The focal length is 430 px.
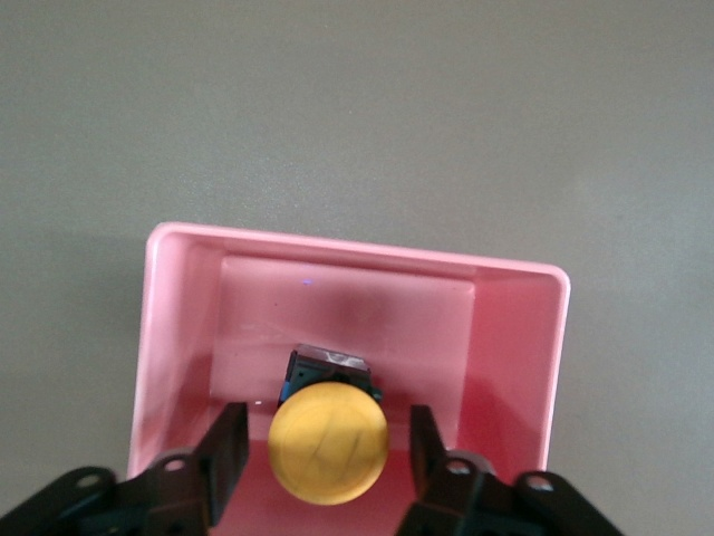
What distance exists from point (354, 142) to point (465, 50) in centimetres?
7.4

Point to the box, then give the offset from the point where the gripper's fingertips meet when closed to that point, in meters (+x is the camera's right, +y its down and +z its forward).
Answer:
(180,335), offset (-0.056, -0.035, -0.003)

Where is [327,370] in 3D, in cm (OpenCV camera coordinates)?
(-1.3, 4.0, 17.4)

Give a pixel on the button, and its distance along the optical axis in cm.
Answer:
(328, 443), 13.4 cm

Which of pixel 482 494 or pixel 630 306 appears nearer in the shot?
pixel 482 494

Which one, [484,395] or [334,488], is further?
[484,395]

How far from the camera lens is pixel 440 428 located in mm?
222

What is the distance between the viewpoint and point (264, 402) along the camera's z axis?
0.212 m

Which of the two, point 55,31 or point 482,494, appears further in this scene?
point 55,31

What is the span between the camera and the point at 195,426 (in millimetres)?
191

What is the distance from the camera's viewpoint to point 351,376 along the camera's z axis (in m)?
0.169

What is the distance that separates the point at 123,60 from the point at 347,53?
0.106 m

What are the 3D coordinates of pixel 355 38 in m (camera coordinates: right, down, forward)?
(-0.002, -0.113, 0.211)

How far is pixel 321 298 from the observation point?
21.2 centimetres

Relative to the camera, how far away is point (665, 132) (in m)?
0.228

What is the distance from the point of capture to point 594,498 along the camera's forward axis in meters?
0.233

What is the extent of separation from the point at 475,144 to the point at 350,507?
0.178 metres

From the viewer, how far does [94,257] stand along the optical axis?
0.203 metres

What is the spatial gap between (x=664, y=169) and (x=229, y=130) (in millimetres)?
227
